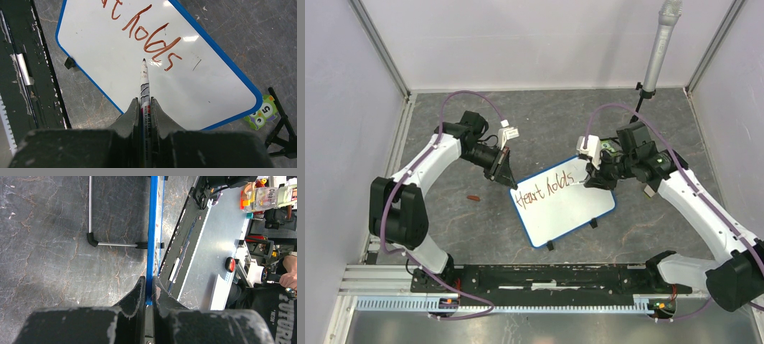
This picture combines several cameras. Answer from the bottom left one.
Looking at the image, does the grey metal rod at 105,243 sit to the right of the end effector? No.
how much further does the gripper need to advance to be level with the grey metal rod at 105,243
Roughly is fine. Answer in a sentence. To be level with the grey metal rod at 105,243, the gripper must still advance 0.11 meters.
